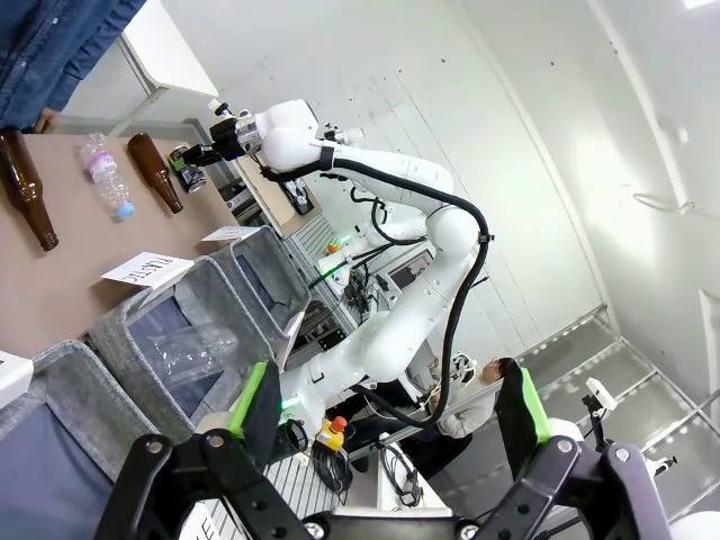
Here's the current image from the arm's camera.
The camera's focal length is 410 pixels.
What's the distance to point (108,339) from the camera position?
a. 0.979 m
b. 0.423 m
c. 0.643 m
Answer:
b.
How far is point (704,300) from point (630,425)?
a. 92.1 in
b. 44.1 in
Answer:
b.
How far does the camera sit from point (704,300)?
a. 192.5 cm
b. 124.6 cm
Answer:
a.
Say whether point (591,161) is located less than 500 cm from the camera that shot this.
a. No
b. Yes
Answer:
b.
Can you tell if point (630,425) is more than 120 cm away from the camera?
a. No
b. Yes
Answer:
b.
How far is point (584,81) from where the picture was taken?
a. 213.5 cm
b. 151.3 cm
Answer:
a.
